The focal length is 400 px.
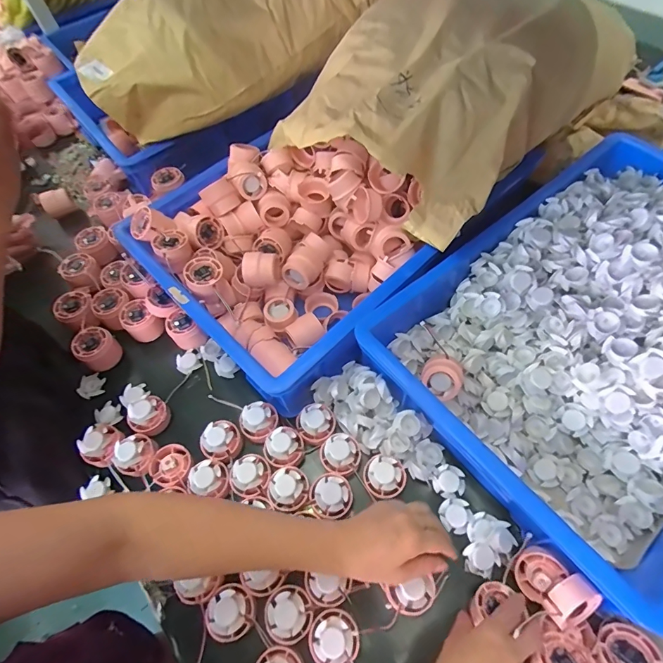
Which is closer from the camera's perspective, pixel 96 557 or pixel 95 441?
pixel 96 557

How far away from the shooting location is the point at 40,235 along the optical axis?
783 mm

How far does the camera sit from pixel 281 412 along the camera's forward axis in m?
0.57

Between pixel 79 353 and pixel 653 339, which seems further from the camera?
pixel 79 353

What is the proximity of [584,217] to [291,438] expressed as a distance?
0.51 meters

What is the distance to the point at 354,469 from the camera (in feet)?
1.75

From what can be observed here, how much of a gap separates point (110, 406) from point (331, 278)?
38.7 cm

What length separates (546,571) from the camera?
444 millimetres

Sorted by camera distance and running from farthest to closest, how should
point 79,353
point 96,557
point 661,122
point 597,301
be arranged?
point 661,122 → point 79,353 → point 597,301 → point 96,557

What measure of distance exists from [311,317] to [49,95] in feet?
2.95

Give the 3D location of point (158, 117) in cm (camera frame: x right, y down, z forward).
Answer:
(-31.1, -38.6, 72.3)

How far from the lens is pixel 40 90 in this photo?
0.94 meters

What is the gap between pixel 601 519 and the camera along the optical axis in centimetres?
48.4

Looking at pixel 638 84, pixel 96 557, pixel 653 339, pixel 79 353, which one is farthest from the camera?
pixel 638 84

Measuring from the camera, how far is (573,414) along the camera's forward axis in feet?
1.67

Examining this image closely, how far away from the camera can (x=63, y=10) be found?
3.383ft

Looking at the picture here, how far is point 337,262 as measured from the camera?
0.64 m

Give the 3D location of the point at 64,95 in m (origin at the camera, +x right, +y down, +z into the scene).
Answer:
(-0.609, -0.538, 0.914)

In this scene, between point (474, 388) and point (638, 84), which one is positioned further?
point (638, 84)

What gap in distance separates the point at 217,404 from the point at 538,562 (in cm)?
48.0

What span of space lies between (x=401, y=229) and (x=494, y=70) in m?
0.22

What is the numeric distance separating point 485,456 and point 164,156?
0.75 m

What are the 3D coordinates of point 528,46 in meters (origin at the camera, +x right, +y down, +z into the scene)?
(0.262, -0.380, 0.534)
